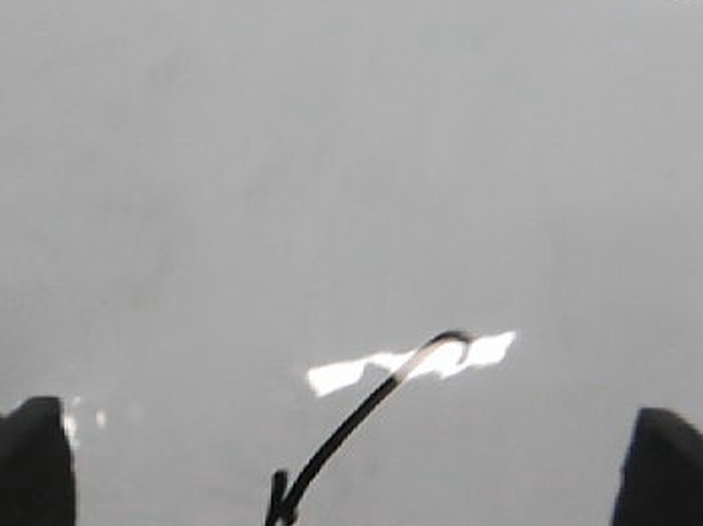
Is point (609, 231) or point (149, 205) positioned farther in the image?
point (609, 231)

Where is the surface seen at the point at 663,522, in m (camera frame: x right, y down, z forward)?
(0.027, 0.023, 0.089)

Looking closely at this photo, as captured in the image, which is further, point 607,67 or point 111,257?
point 607,67

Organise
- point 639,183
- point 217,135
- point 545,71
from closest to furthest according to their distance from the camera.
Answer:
point 217,135
point 545,71
point 639,183

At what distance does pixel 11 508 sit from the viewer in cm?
8.9

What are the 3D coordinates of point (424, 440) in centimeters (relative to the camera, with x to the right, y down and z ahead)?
(1.9, 4.6, 26.0)

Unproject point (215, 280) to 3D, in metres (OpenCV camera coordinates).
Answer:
(-0.031, 0.004, 0.224)

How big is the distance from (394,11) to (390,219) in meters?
0.054

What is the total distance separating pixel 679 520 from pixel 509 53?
200mm

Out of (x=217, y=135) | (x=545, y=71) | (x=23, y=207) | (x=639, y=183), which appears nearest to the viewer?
(x=23, y=207)

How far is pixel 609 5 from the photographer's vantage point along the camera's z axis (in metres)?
0.299

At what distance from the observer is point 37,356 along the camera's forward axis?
0.202 metres

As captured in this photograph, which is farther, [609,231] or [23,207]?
[609,231]

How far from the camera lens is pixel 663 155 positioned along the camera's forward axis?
316 mm

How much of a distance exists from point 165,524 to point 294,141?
91 millimetres

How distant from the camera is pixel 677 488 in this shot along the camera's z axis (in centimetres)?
9.7

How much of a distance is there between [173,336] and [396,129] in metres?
0.079

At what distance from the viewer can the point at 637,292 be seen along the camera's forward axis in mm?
309

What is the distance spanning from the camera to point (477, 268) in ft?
0.885

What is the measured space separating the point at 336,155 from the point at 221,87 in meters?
0.035

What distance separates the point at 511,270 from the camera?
277mm

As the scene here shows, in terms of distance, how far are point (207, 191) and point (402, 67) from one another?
65mm

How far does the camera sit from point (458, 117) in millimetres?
265
